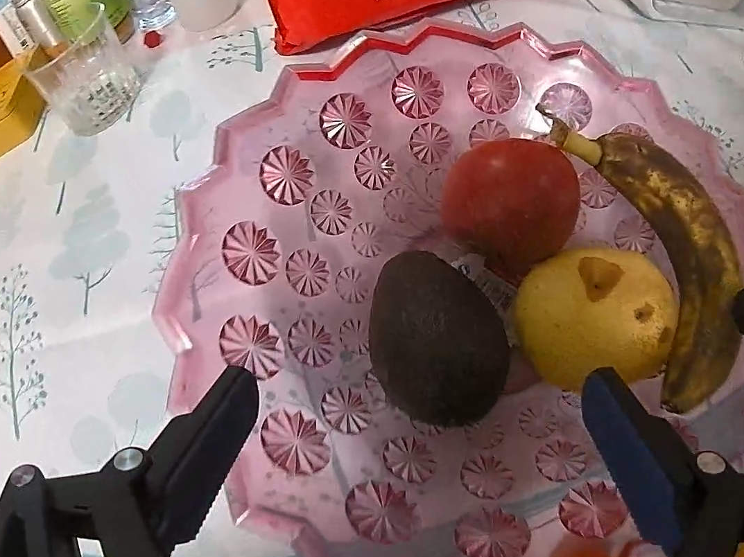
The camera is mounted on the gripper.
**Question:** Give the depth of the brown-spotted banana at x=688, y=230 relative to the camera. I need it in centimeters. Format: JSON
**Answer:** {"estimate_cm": 16.4}

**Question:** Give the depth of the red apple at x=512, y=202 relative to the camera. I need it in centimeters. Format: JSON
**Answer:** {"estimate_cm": 17.6}

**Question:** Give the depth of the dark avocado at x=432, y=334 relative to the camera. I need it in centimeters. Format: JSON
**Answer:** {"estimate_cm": 15.9}

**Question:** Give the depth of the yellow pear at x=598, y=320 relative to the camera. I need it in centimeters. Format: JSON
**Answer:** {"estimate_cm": 15.1}

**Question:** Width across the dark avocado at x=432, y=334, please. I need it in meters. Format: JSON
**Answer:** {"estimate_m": 0.058}

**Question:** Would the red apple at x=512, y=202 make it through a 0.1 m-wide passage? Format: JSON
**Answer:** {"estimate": true}

